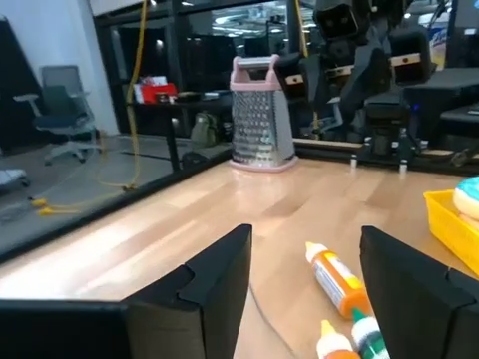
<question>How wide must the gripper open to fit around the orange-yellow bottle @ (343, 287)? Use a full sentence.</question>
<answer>The true width of the orange-yellow bottle @ (343, 287) is 0.031 meters.</answer>
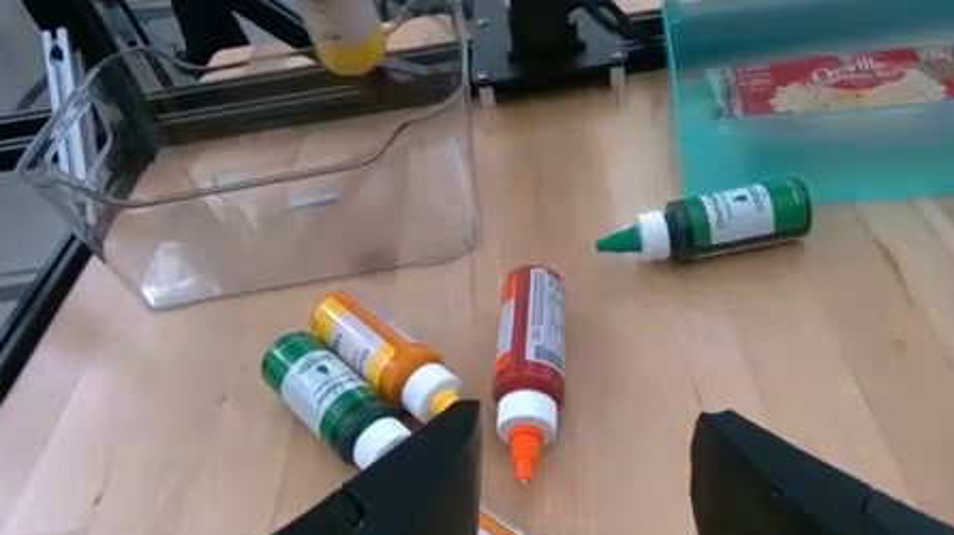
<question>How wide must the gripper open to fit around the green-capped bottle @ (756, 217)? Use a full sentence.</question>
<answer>The true width of the green-capped bottle @ (756, 217) is 0.035 meters.</answer>
